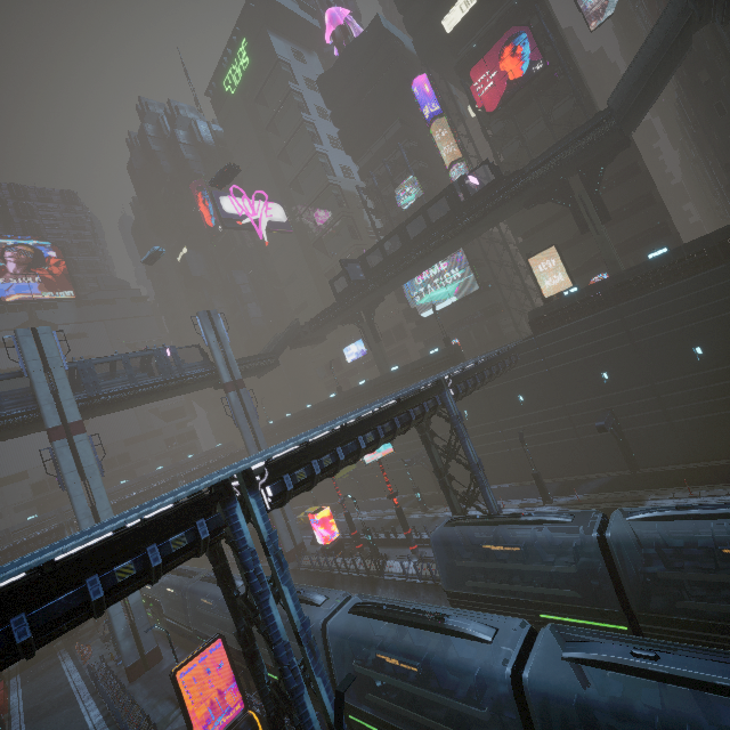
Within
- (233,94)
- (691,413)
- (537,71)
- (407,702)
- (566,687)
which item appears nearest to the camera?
(566,687)

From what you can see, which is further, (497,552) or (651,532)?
(651,532)

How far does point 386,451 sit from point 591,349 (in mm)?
17332

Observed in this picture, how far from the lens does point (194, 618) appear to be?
25531 mm

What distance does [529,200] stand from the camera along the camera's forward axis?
31.5 m

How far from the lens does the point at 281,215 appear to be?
67750 millimetres

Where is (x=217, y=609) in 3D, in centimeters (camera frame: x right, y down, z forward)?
(-936, 1550, 2312)

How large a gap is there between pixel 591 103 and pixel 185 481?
224ft

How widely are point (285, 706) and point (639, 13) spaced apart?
76225mm

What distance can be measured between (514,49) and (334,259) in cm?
3665

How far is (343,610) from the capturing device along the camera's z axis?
15.3 metres

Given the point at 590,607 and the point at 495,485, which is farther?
the point at 495,485

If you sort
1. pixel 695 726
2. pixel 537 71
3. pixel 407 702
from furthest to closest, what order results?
pixel 537 71 → pixel 407 702 → pixel 695 726

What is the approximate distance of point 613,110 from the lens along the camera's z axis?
79.3 feet

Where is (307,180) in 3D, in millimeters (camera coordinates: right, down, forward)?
(-10199, -32615, 64625)

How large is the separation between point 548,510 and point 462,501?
29.1ft

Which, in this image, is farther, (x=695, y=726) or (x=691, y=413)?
(x=691, y=413)

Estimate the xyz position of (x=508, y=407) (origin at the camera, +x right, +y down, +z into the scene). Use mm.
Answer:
(12942, 3867, 33000)

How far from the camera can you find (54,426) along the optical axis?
1077 inches

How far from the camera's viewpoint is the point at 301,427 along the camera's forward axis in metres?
53.9

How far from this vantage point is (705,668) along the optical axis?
7258mm

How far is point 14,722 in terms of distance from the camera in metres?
27.0

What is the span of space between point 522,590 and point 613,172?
36577 millimetres
